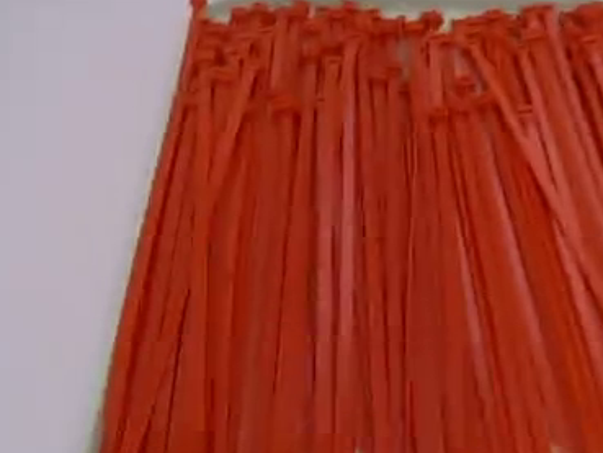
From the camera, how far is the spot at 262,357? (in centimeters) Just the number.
22.6
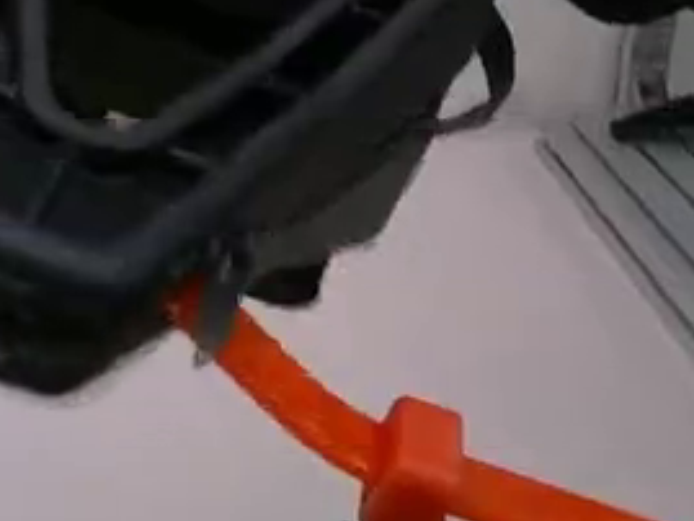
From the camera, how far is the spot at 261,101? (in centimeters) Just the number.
8.4
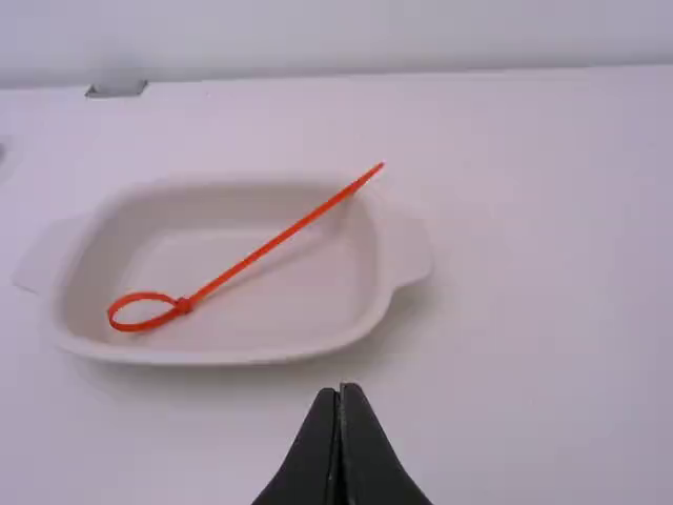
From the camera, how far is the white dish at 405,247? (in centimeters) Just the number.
25.1
